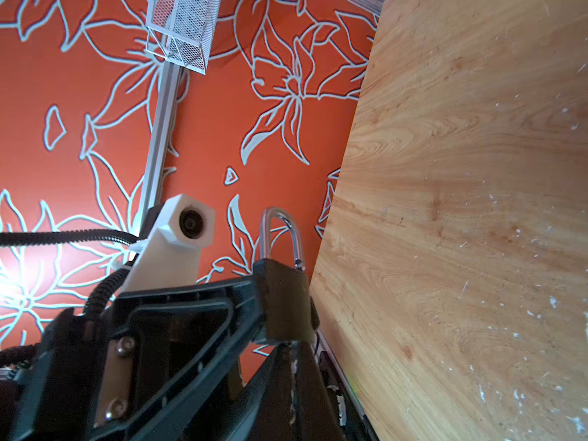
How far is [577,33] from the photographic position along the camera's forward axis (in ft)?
0.666

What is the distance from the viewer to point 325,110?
636 millimetres

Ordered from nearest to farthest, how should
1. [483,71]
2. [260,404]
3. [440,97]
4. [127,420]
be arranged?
1. [260,404]
2. [127,420]
3. [483,71]
4. [440,97]

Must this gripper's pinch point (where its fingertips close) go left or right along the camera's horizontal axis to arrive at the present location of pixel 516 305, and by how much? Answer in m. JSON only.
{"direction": "right", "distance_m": 0.188}

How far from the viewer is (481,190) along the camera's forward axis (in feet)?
0.846

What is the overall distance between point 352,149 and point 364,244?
0.236 m

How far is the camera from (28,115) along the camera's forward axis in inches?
19.77

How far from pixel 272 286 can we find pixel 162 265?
0.339 feet

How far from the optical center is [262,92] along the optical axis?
595 mm

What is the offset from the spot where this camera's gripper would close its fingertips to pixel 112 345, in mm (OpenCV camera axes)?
(-75, 1, 9)

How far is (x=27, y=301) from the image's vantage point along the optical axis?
1.858ft

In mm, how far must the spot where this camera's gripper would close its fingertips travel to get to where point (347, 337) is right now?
385

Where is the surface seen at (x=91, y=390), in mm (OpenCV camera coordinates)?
(-78, 61, 98)

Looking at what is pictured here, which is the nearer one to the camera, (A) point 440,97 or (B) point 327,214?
(A) point 440,97

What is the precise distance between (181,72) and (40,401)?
0.609 m

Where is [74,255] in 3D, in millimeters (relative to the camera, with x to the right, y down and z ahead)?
(-502, 74, 570)

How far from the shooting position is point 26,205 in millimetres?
530

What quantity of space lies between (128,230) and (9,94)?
0.330 meters

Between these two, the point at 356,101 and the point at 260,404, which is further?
the point at 356,101

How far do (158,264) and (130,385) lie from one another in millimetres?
73

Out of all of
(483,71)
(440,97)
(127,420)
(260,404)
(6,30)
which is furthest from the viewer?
(6,30)

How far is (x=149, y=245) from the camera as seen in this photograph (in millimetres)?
157

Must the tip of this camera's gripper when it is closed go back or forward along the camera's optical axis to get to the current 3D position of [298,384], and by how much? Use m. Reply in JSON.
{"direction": "back", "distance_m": 0.023}

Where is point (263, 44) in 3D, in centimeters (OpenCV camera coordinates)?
(-7.2, -39.3, 57.6)

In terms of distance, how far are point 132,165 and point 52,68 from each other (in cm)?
22.3

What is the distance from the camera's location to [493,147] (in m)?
0.254
